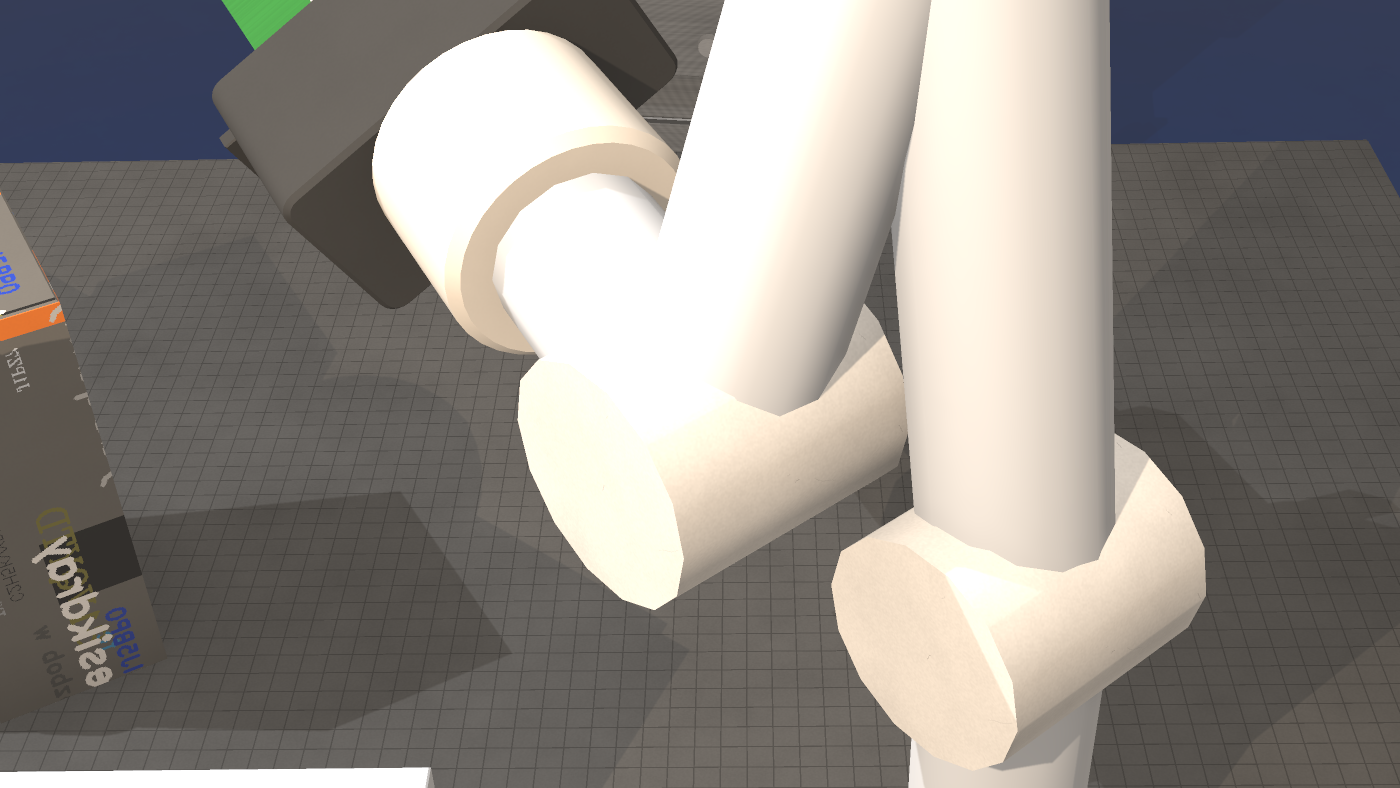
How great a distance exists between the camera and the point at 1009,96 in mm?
343

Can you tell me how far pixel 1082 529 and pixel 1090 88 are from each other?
0.104 metres

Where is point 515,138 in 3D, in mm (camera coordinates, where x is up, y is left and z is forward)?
(62, 44, 431)

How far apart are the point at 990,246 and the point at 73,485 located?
35.3cm

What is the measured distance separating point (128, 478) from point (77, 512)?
0.450 feet

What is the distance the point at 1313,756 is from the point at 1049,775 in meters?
0.195

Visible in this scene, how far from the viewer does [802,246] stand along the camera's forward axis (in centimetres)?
36.0

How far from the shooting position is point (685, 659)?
638mm

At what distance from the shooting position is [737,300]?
368mm

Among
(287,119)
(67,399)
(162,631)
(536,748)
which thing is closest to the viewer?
(287,119)

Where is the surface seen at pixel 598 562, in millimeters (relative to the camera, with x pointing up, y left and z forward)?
(-39, 23, 409)

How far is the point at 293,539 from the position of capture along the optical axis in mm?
695

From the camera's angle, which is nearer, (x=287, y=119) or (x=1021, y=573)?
(x=1021, y=573)

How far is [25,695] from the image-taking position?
62.2cm

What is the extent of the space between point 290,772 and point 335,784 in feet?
0.050

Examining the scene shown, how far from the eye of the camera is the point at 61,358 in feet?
1.839

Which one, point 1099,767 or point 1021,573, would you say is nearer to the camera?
point 1021,573

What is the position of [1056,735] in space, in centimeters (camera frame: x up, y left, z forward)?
(-8.3, -8.6, 43.2)

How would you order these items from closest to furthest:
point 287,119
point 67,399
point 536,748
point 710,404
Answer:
point 710,404 < point 287,119 < point 67,399 < point 536,748

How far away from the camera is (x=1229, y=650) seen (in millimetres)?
634

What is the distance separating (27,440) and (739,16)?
1.067 feet

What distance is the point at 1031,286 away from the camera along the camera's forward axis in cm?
36.4
